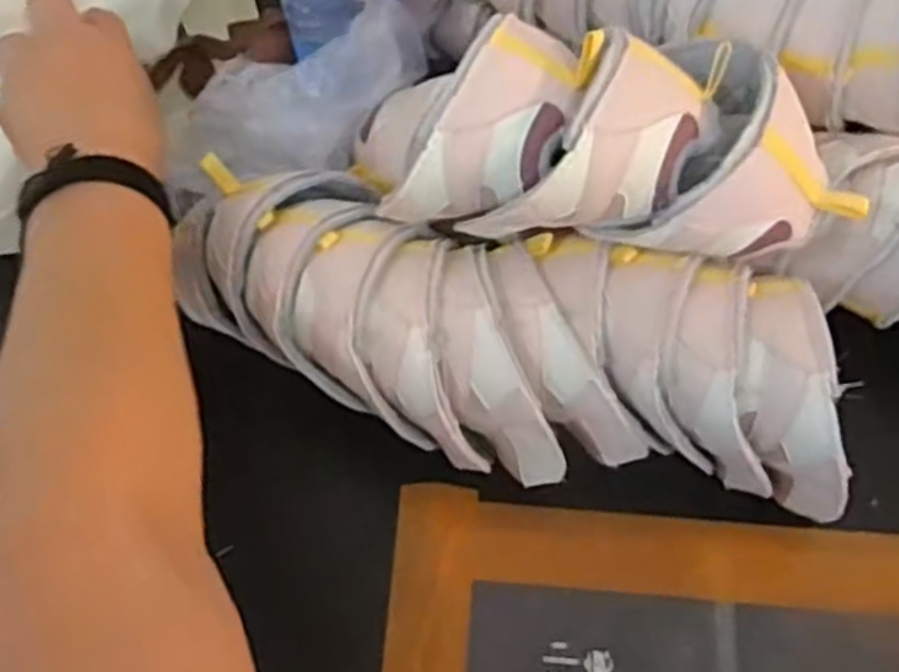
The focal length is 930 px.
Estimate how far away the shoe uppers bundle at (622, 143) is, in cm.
43.2
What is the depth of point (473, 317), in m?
0.432
